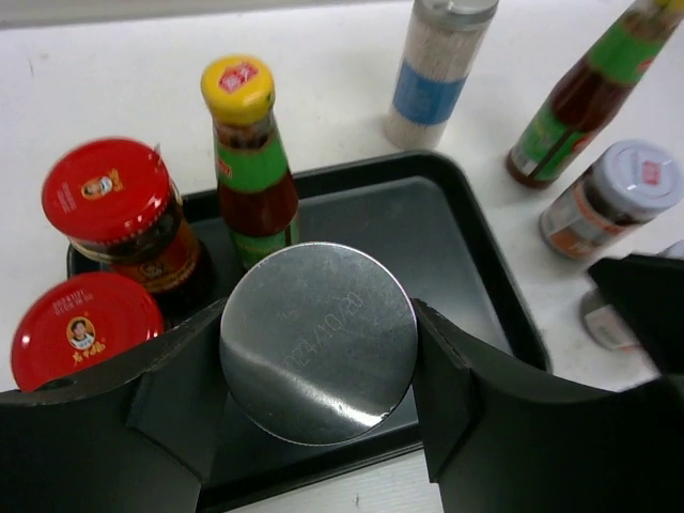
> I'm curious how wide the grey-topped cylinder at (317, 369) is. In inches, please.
I'd put it at 2.2 inches.
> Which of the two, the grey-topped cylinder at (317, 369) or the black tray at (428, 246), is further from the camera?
The black tray.
